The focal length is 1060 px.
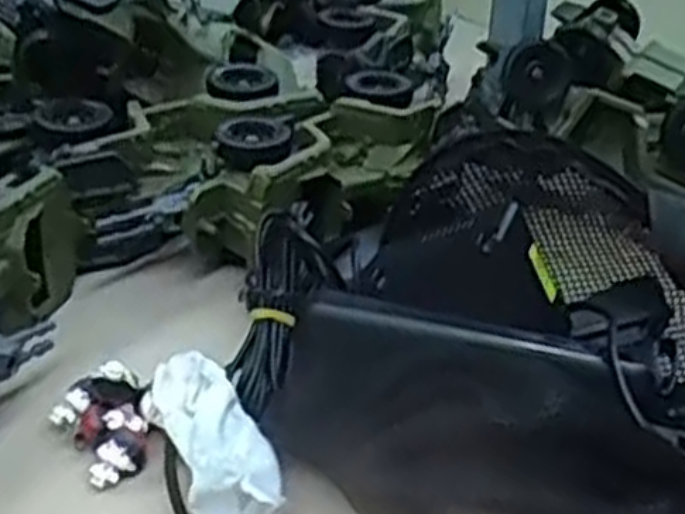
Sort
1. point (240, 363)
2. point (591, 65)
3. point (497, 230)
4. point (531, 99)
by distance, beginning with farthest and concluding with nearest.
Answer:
point (591, 65) > point (531, 99) > point (240, 363) > point (497, 230)

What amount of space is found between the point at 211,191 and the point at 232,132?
39 mm

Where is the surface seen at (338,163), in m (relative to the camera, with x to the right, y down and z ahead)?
(-0.002, -0.058, 0.661)

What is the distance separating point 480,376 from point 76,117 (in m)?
0.322

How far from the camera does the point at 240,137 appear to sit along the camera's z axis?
629 millimetres

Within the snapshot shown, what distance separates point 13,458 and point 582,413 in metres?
0.256

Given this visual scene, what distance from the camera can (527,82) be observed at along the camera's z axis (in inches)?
28.34

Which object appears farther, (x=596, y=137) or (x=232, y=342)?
(x=596, y=137)

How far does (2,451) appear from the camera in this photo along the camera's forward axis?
49.3 cm

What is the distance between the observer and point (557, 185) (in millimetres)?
522

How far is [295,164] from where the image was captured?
0.603 metres

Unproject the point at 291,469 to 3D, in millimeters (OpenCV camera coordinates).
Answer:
(-23, 95, 475)

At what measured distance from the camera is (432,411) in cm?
43.8

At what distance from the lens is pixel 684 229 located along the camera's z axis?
48.9 cm

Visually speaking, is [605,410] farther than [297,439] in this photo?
No

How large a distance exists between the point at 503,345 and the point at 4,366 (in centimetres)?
22.2

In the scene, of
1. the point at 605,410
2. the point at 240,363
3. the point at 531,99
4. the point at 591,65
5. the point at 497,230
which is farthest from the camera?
the point at 591,65

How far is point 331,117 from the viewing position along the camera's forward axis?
68.2 centimetres

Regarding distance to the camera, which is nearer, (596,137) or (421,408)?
(421,408)

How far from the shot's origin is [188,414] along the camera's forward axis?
1.585 ft

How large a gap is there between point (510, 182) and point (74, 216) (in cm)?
24.2

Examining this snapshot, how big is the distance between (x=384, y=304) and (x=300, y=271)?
0.066m

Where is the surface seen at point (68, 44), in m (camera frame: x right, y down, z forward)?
(-0.177, -0.137, 0.714)
